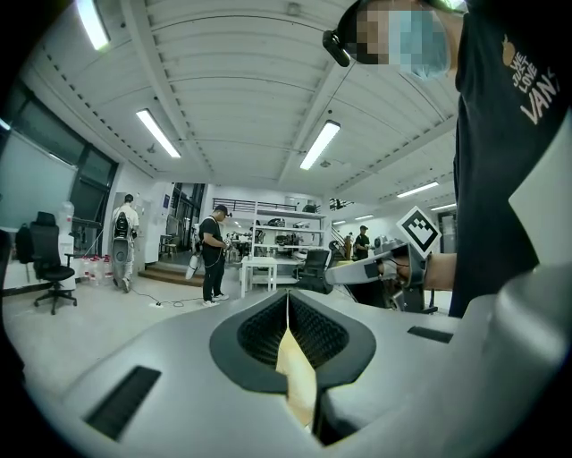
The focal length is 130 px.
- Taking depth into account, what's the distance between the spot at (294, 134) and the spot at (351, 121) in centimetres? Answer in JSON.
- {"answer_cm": 99}
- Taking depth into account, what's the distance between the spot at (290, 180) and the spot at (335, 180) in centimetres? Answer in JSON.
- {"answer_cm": 138}
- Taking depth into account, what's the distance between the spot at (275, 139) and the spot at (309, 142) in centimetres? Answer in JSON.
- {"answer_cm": 65}
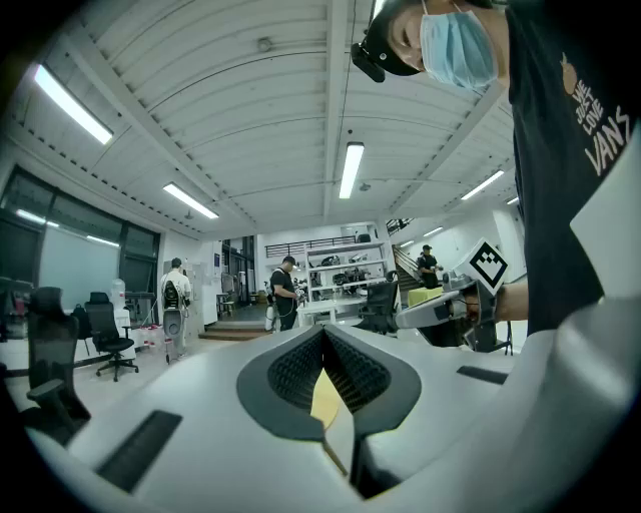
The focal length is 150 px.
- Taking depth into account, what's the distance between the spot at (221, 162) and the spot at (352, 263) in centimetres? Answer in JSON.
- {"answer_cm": 319}
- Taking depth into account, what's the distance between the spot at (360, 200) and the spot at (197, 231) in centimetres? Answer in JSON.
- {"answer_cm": 471}
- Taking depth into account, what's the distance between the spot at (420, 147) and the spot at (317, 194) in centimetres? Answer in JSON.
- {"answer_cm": 217}
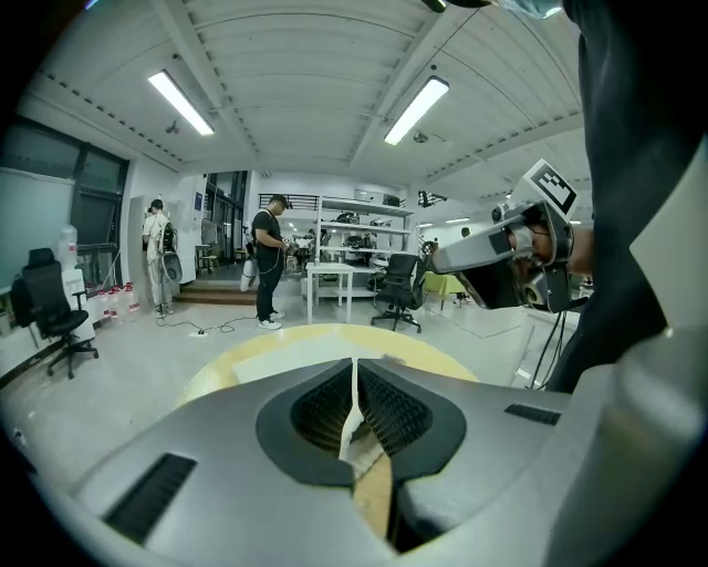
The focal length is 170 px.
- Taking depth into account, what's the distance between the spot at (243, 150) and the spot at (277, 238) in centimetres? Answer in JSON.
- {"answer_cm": 245}
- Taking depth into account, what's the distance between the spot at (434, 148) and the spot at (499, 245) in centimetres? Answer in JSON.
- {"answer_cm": 359}
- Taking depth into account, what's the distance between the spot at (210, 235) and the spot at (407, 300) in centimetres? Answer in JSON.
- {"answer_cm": 533}
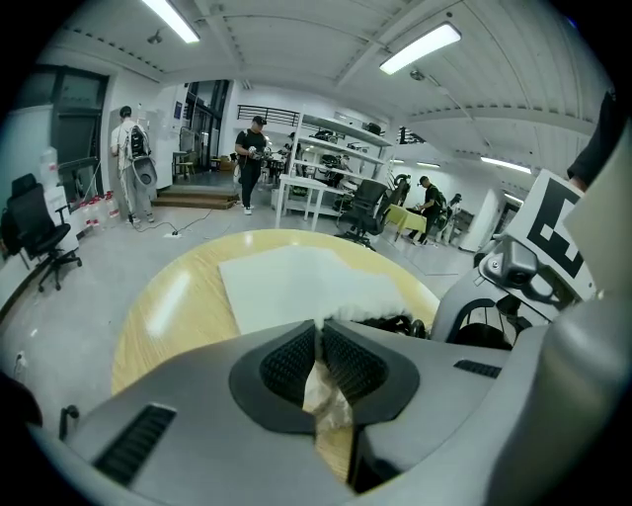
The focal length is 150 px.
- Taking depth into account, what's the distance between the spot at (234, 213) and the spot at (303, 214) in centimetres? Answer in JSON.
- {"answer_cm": 141}
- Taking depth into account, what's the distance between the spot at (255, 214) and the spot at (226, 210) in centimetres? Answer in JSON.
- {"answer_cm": 58}
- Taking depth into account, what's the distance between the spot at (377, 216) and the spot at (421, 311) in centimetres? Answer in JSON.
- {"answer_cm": 182}
